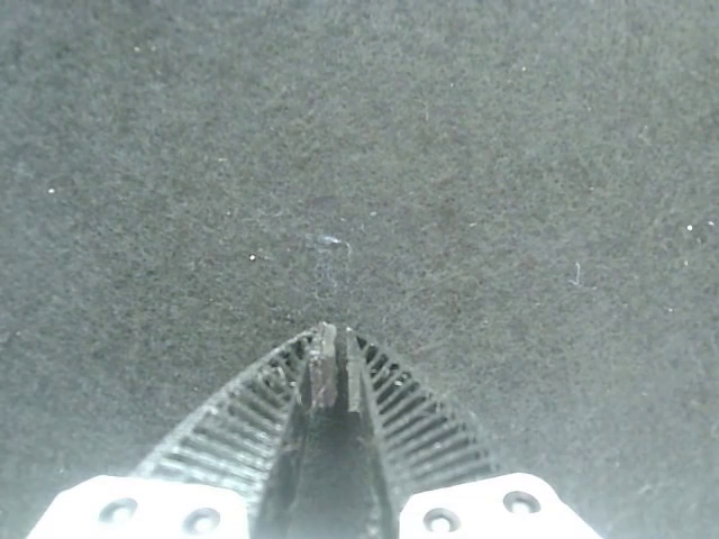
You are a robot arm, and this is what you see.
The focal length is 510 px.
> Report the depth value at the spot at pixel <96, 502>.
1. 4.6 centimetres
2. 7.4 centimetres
2. 7.4 centimetres
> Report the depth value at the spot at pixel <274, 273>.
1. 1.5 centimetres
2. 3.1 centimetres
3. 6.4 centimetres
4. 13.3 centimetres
4. 13.3 centimetres
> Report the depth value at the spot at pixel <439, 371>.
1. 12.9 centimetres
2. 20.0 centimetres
1. 12.9 centimetres
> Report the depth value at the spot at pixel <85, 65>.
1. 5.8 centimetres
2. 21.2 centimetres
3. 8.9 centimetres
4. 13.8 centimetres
4. 13.8 centimetres
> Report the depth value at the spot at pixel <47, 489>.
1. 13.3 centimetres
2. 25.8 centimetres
1. 13.3 centimetres
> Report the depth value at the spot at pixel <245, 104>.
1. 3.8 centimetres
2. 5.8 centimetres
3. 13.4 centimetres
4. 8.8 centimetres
3. 13.4 centimetres
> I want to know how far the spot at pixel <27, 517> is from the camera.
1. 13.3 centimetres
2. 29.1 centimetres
1. 13.3 centimetres
